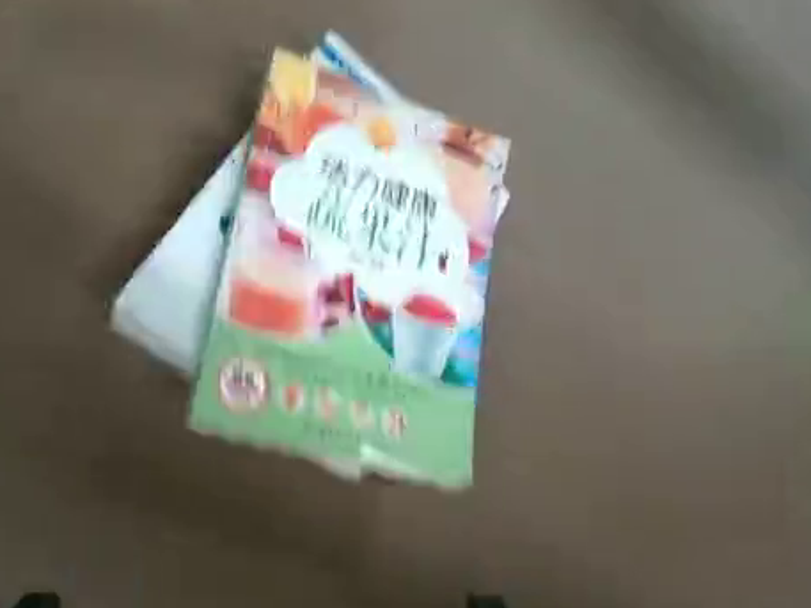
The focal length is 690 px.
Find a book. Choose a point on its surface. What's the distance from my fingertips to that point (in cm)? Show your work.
Where the fingertips would meet: at (270, 605), depth ≈ 15.6 cm
Book: at (341, 355), depth ≈ 41.5 cm
Ahead = object depth - fingertip depth = 41.5 - 15.6 = 25.9 cm
Right of the fingertips ≈ 2.9 cm
Down from the fingertips ≈ -6.7 cm
Total distance = sqrt(ahead^2 + right^2 + down^2) = sqrt(25.9^2 + 2.9^2 + (-6.7)^2) = 26.9 cm
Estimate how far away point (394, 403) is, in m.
0.42
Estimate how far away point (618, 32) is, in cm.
64.6
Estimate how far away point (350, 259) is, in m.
0.43
